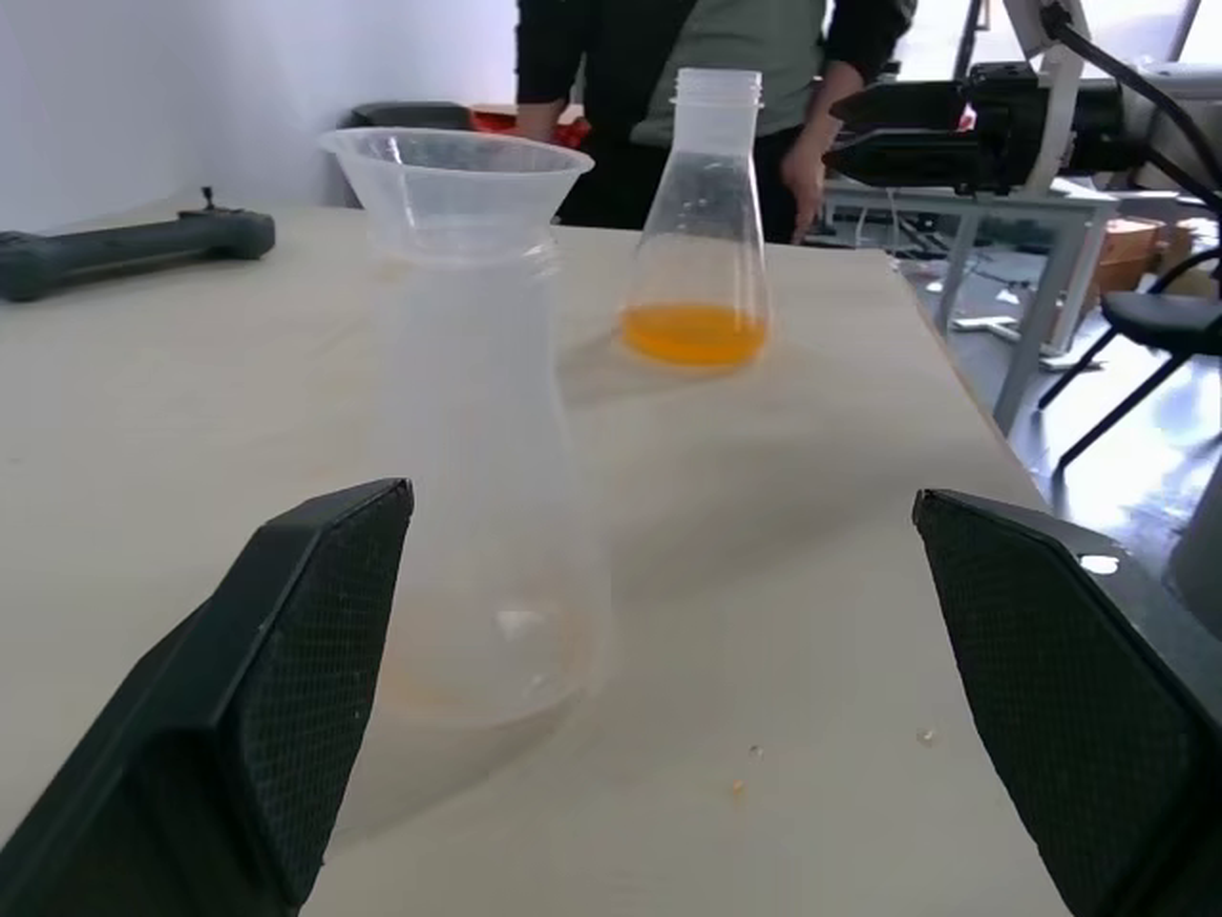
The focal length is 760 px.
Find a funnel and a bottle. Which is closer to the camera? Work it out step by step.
Funnel: at (447, 195), depth: about 14.4 cm
Bottle: at (697, 310), depth: about 43.2 cm
Compare the depths: 14.4 < 43.2
Answer: funnel
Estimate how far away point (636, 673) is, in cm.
22.6
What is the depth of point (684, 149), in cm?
39.9
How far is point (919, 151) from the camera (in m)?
0.349
